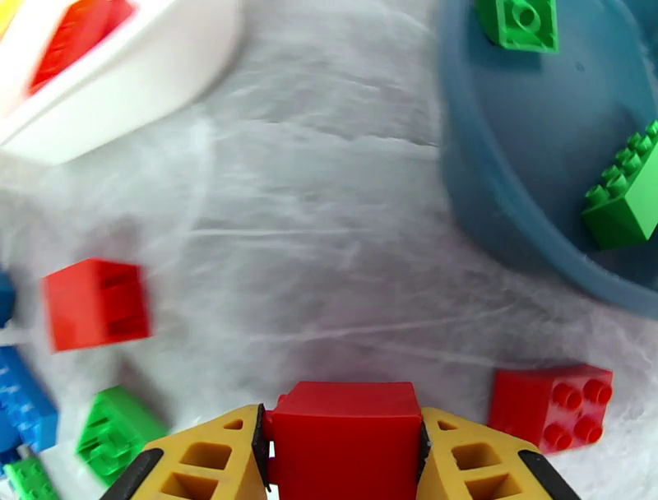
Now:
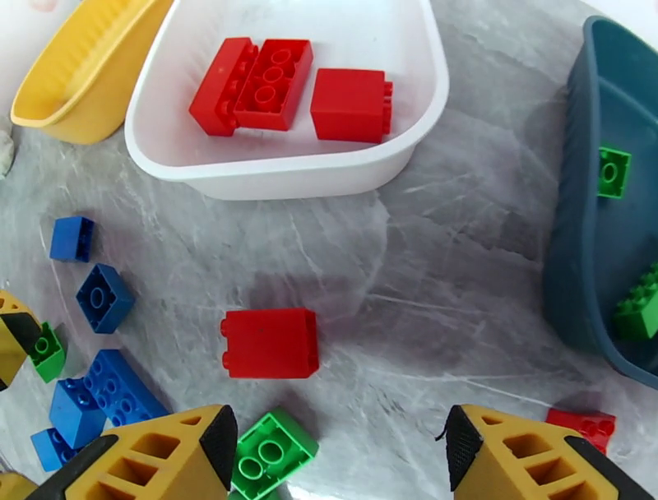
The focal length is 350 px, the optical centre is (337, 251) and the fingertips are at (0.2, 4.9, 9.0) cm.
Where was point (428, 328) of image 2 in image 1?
[271, 264]
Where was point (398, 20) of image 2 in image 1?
out of view
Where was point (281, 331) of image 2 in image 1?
[76, 290]
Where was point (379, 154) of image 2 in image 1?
[125, 37]
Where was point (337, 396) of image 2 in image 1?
[175, 371]
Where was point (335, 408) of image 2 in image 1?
[175, 386]
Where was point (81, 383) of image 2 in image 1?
out of view
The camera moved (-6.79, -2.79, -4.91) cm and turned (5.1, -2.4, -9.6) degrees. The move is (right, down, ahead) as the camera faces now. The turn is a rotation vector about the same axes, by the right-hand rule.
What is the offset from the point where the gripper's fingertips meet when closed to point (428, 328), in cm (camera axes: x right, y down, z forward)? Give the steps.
Match in image 1: (271, 264)
Lens distortion: small
With the camera's turn undone = (271, 264) rotated by (-5.1, 2.4, 9.6) degrees = (282, 285)
Disparity in x = 282 - 428 = -146 px
Pixels from centre = 282 - 337 = -55 px
Depth = (focal length * move right - pixels from centre * move ahead) / disparity = (350 * (-6.79) - (-55) * (-4.91)) / (-146) = (-2376.5 - 270.05) / (-146) = -2646.55 / (-146) = 18.1 cm
Right of the camera ≈ 5.0 cm
Down from the camera ≈ 4.2 cm
From the fingertips = (right, down, depth) - fingertips = (5.0, 4.2, 18.1) - (0.2, 4.9, 9.0) = (4.8, -0.7, 9.1) cm
Between the fingers? no
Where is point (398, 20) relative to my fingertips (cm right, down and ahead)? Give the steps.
Match in image 1: out of view, so can't triangulate
Depth by eye ≈ 20.4 cm
Right of the camera ≈ 4.4 cm
Down from the camera ≈ -16.6 cm
From the fingertips = (right, down, depth) - fingertips = (4.4, -16.6, 20.4) - (0.2, 4.9, 9.0) = (4.2, -21.5, 11.4) cm
Between the fingers? no
